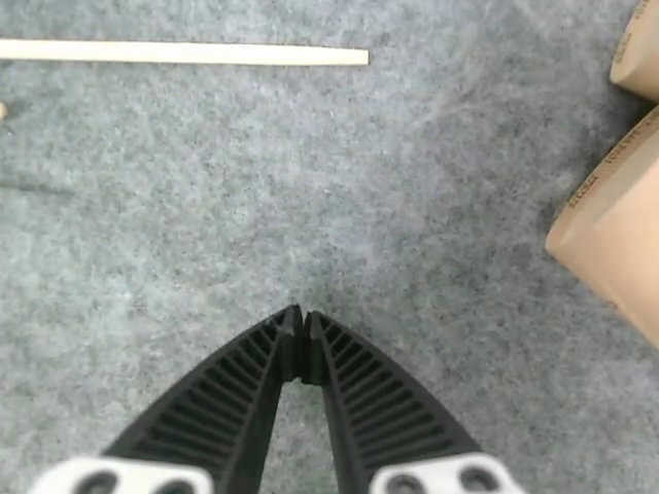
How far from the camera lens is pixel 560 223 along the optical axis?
0.458ft

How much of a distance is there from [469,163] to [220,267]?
0.271 ft

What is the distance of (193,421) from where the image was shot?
0.289ft

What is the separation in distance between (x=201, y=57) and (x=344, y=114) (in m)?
0.05

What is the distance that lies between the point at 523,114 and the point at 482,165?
21 millimetres

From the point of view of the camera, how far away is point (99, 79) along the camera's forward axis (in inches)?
5.68

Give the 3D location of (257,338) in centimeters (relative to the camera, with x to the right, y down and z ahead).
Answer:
(-2.0, 2.2, 11.5)

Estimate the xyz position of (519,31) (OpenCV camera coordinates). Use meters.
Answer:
(0.058, -0.070, 0.150)

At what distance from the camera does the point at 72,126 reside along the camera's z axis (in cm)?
14.2

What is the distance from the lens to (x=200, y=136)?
0.14m

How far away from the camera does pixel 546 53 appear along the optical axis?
0.15 meters

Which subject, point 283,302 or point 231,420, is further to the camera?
point 283,302

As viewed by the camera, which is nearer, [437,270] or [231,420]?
[231,420]

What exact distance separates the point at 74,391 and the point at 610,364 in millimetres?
157

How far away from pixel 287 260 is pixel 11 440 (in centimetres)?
9.3

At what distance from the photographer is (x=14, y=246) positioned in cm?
13.7

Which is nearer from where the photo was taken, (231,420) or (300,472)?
(231,420)

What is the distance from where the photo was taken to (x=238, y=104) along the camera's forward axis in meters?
0.14

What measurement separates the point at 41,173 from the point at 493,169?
13.8cm

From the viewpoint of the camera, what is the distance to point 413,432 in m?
0.09

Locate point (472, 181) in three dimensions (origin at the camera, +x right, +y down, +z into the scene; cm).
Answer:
(4.1, -2.0, 14.4)
